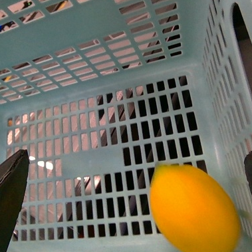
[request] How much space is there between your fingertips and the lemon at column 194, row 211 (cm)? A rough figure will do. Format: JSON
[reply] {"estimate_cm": 13}
